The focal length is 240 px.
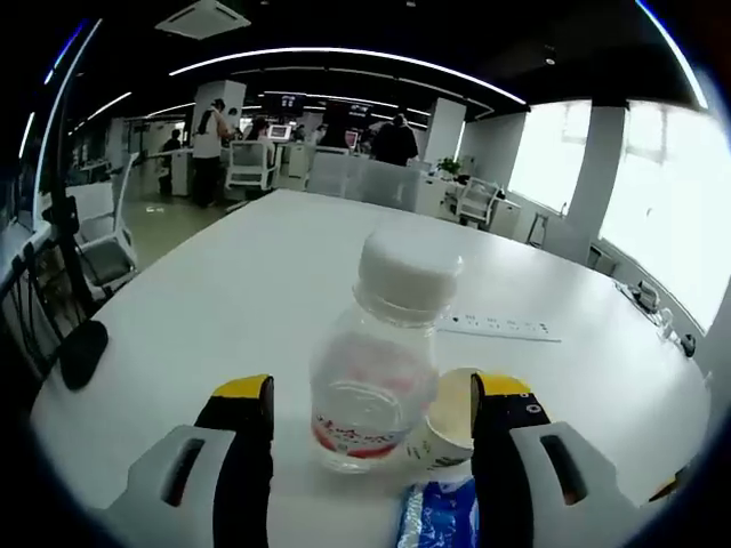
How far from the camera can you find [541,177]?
9.217 feet

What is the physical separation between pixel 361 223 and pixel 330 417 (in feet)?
1.880

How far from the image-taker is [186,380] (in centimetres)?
16.2

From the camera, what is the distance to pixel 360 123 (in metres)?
2.693

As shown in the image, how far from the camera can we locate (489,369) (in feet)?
0.852

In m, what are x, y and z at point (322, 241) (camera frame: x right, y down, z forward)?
(-0.103, -0.062, 0.484)

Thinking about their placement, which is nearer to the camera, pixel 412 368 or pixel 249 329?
pixel 412 368

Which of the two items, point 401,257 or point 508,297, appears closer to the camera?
point 401,257

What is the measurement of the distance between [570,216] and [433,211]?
73.43 inches

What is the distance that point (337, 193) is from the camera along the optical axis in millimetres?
884

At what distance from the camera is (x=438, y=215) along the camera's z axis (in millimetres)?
3050

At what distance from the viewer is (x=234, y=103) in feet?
8.466

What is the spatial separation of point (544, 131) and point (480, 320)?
4173 mm

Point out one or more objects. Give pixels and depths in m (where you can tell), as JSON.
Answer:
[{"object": "paper cup", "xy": [448, 424], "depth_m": 0.141}, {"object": "clear water bottle", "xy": [379, 363]}, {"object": "white table", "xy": [229, 297], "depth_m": 0.280}]

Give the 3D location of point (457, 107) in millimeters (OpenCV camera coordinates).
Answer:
(1935, -3770, 4380)

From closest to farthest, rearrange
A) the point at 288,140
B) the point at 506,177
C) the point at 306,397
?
the point at 306,397 < the point at 288,140 < the point at 506,177

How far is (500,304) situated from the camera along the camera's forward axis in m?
0.405

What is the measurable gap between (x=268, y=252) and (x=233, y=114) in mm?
3793
